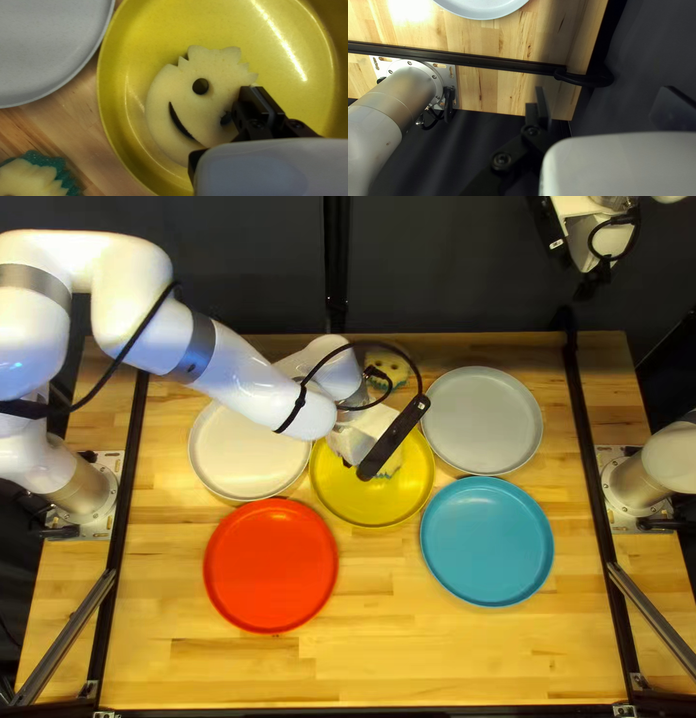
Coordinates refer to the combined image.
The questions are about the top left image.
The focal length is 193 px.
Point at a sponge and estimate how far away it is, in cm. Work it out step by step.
Position in the image: (204, 112)
Edges: (153, 139), (248, 63)
Size in pixels = sqrt((248 - 153)^2 + (139 - 63)^2) = 122 px
Physical size ≈ 9.8 cm
Depth = focal length * physical size / size in pixels = 193 * 9.8 / 122 = 15.5 cm
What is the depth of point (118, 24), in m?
0.167
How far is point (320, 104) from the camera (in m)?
0.199
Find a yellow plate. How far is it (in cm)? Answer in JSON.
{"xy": [126, 43], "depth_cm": 18.4}
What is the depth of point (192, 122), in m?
0.160
